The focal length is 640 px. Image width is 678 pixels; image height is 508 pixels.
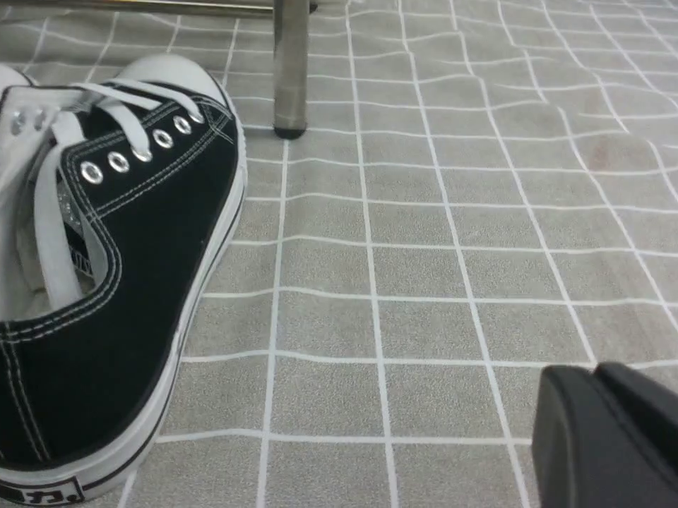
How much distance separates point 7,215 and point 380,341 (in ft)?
0.528

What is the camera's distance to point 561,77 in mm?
509

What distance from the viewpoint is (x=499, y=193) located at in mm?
386

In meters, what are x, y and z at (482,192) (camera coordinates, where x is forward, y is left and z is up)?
(0.385, -0.086, 0.037)

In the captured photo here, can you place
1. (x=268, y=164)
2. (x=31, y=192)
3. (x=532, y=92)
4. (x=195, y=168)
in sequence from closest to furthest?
(x=31, y=192), (x=195, y=168), (x=268, y=164), (x=532, y=92)

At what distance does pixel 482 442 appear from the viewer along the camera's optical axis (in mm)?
255

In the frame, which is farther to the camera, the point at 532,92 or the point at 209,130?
the point at 532,92

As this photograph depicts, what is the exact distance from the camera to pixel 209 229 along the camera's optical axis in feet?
1.000

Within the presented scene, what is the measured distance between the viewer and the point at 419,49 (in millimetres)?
530

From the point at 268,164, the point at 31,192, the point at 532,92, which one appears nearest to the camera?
the point at 31,192

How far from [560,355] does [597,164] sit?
0.573ft

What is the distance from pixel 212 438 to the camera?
247 millimetres

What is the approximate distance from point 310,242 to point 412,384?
10.1 centimetres

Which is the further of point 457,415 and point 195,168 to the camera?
point 195,168

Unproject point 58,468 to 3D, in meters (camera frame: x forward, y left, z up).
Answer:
(0.208, 0.092, -0.070)

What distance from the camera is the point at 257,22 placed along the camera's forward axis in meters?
0.548

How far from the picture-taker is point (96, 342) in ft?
0.661

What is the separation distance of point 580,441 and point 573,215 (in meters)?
0.310

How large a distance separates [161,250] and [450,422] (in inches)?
5.42

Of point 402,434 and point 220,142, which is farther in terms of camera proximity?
point 220,142

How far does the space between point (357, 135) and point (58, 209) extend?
0.221 m

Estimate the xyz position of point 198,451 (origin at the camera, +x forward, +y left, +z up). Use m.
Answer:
(0.242, 0.054, -0.075)

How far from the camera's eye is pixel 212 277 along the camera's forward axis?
0.313 meters
